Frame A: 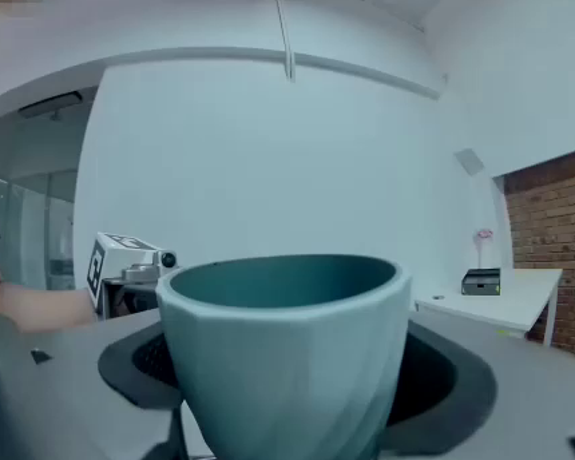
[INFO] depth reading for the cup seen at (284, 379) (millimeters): 53
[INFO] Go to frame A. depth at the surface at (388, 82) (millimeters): 980
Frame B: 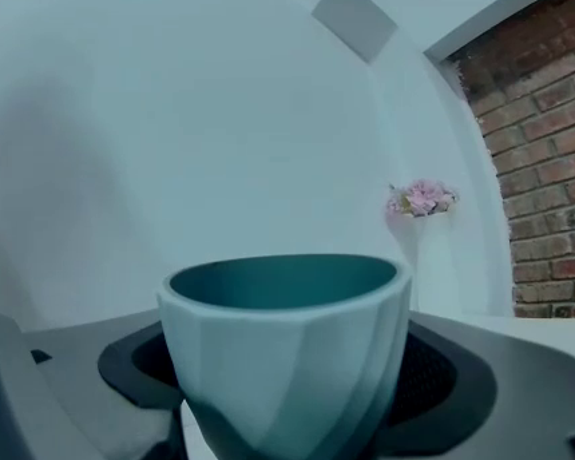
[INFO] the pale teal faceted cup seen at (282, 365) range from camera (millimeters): 52
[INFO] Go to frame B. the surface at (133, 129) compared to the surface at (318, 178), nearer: surface at (133, 129)
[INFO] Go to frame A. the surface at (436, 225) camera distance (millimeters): 1016
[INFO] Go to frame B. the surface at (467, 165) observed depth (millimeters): 305
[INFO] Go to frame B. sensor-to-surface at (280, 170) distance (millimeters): 302
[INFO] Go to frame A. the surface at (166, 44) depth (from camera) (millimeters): 634
